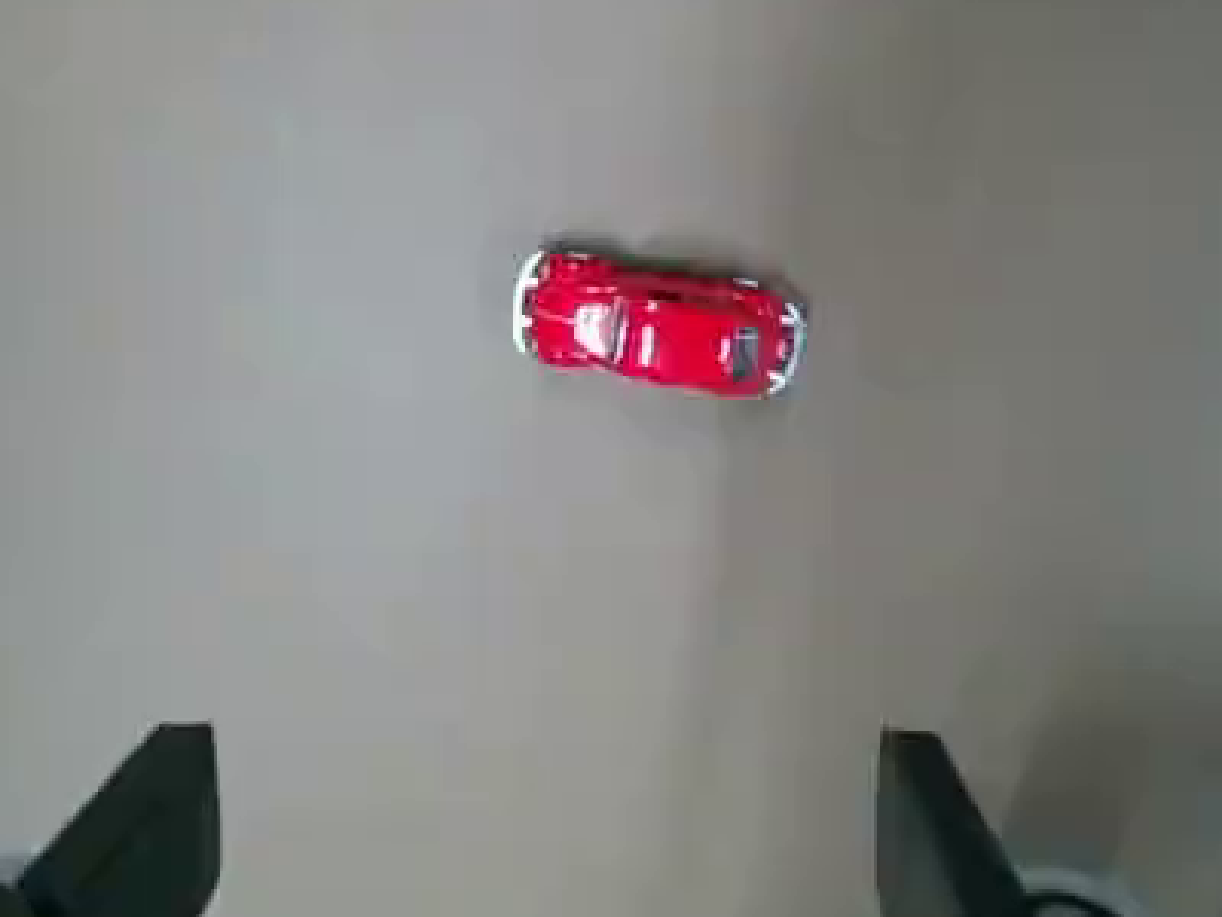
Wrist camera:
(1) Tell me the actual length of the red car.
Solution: about 11.9 centimeters
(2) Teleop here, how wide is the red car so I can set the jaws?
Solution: about 4.5 centimeters
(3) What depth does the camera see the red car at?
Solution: about 46.5 centimeters
